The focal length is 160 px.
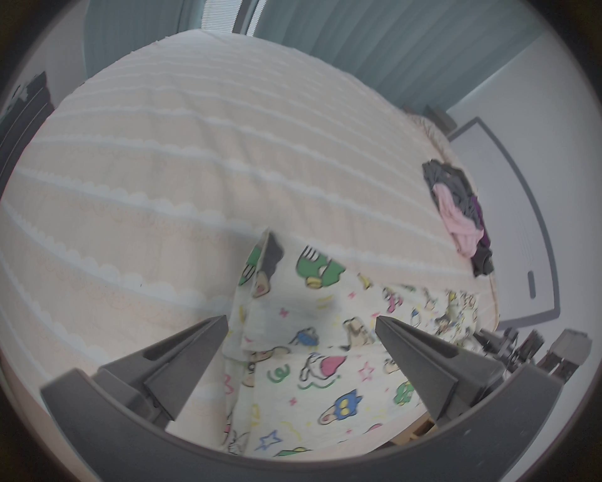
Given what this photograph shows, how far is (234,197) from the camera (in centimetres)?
16.4

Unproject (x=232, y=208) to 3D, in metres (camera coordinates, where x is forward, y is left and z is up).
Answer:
(0.159, 0.071, 0.034)

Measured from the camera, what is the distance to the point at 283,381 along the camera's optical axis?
0.121 m

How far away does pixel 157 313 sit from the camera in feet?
0.332

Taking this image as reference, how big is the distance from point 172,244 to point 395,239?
0.304m

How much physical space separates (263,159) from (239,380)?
0.801 feet

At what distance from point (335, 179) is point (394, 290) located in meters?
0.180

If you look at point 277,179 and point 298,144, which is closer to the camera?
point 277,179

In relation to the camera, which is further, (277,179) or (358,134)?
(358,134)

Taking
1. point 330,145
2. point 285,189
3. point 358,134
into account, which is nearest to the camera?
point 285,189

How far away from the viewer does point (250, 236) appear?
0.158 m

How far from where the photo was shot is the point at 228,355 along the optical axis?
114 mm

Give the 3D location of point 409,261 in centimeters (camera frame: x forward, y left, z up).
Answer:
(24.9, -18.9, -3.6)

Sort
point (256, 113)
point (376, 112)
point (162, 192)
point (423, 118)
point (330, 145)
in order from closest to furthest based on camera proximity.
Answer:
point (162, 192) < point (256, 113) < point (330, 145) < point (376, 112) < point (423, 118)

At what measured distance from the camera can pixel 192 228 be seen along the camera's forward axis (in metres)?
0.136

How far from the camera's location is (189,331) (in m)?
0.065

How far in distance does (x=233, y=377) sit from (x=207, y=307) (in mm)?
66

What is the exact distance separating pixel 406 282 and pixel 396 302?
0.075m

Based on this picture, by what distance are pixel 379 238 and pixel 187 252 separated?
248 mm

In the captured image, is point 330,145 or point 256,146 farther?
point 330,145

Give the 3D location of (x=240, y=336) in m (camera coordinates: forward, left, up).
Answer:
(0.123, 0.052, -0.083)

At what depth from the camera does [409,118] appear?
84.2 cm

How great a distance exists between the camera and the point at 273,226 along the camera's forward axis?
0.560 ft
